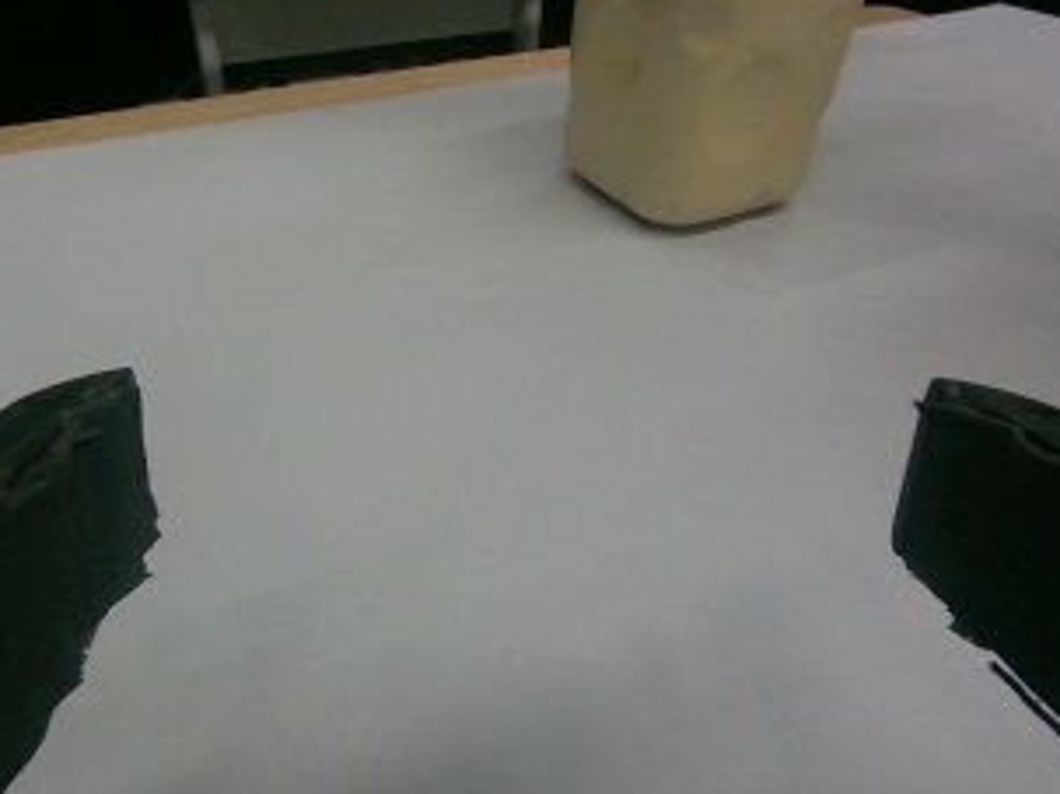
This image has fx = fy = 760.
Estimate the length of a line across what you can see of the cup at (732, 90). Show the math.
True span ≈ 9.8 cm
Endpoints: (571, 90), (834, 90)
Span in the image = 834 − 571 = 263 px
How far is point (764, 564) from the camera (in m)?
0.18
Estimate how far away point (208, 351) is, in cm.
24.2
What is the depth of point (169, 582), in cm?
17.5
